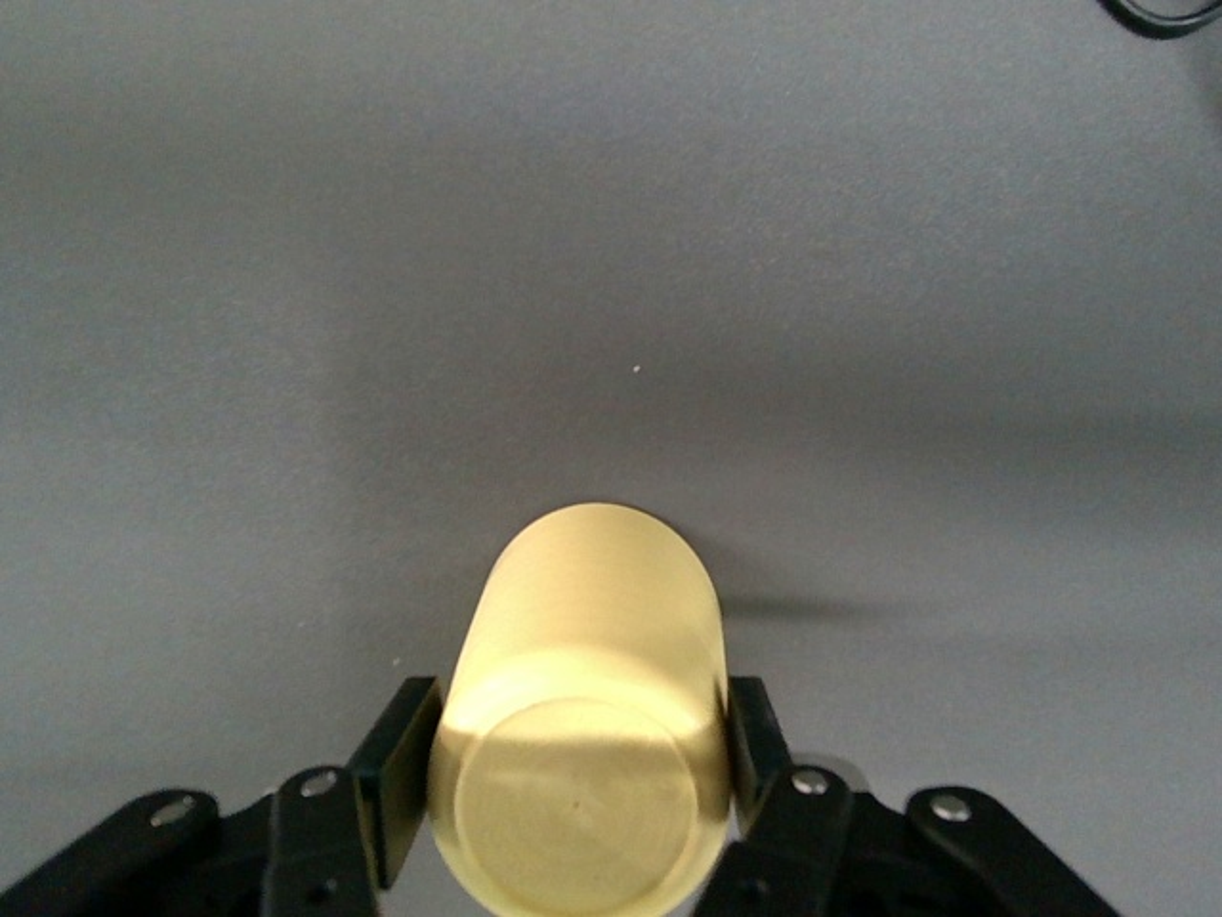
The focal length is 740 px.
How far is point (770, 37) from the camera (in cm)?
19.4
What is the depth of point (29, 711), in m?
0.219
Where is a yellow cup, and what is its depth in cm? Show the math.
Position in the image: (579, 768)
Endpoints: (445, 710), (724, 710)
Size in the image = 724 - 445 = 279 px
Real size ≈ 5.2 cm
Distance from the camera = focal length × real size / size in the image = 740 × 5.2 / 279 = 13.8 cm
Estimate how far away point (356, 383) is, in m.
0.206
